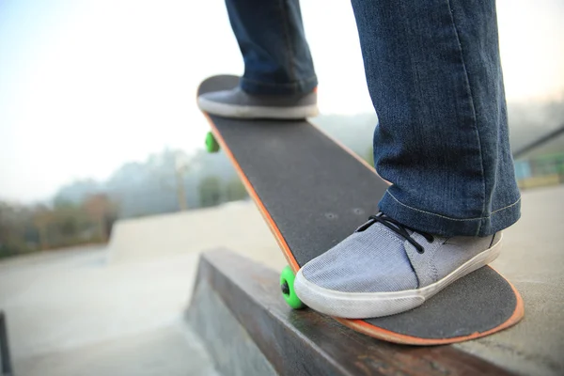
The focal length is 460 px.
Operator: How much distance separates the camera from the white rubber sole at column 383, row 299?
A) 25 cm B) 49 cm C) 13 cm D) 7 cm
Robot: B) 49 cm
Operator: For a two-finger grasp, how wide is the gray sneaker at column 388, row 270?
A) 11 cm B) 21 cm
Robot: A) 11 cm
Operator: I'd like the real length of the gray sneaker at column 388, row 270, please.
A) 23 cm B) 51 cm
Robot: A) 23 cm
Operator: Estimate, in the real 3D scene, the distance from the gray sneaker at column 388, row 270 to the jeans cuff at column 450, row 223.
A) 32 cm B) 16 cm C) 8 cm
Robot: C) 8 cm
